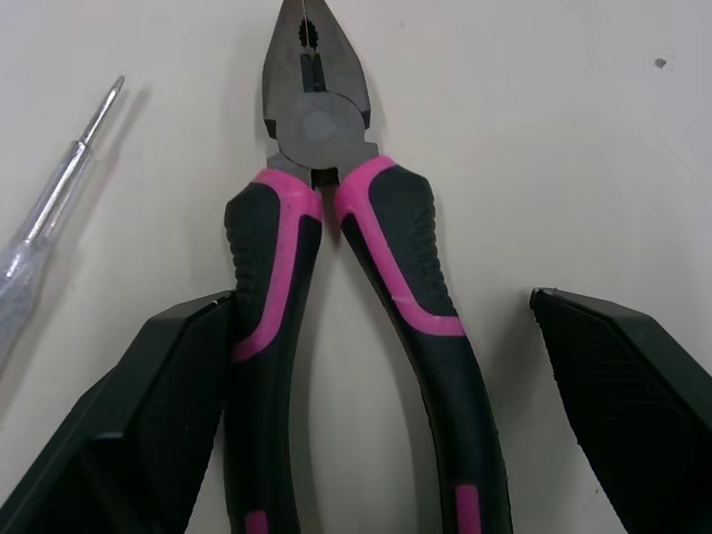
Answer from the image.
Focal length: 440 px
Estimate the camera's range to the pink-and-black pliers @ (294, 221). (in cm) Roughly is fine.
About 10cm.
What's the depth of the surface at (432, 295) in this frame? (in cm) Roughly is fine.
About 9cm.
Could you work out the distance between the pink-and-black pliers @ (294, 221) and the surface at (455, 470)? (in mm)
About 60mm.
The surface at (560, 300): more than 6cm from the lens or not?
Yes.
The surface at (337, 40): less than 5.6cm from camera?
No.
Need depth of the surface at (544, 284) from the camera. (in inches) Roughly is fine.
About 4in.
